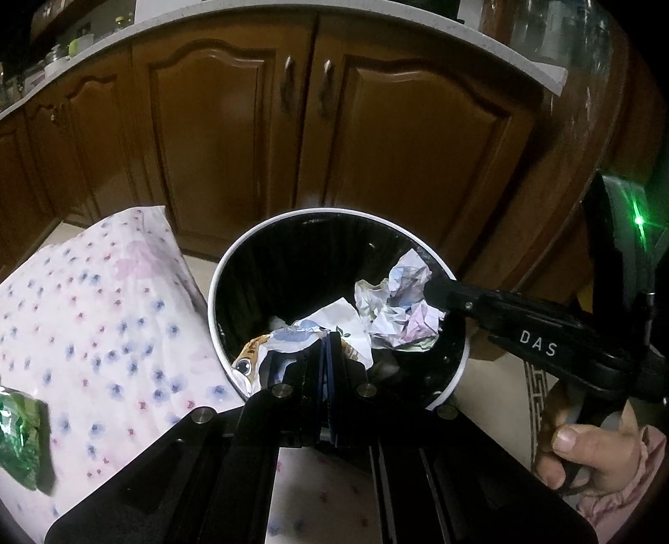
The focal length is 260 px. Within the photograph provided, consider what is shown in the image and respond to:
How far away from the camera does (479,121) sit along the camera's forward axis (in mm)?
385

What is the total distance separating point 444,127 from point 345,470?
0.54 meters

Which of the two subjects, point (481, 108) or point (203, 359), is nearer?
point (203, 359)

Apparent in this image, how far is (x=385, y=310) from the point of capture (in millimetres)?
185

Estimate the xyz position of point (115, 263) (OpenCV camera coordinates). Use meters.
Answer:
(-0.215, -0.009, 0.189)

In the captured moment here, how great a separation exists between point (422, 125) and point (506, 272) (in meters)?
0.36

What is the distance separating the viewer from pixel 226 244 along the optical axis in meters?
0.74

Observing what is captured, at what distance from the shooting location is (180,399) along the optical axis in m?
0.13

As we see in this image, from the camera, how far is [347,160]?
0.51 metres

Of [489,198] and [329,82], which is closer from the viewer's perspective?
[329,82]

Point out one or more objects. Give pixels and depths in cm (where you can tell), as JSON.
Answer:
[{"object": "pink flower-print cloth", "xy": [103, 319], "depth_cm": 15.0}, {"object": "shiny green foil packet", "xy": [19, 445]}, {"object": "flat white printed paper wrapper", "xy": [334, 323], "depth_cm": 15.3}]

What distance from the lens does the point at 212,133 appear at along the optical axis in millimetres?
478

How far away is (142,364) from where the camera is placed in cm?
13.9

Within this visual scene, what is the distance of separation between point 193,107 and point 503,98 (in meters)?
0.65

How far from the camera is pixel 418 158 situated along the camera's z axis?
18.68 inches

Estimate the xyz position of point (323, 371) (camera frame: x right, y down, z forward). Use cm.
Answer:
(-0.4, 3.9, 9.6)

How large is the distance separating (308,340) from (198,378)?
0.08 metres

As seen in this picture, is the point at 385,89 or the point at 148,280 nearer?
the point at 148,280
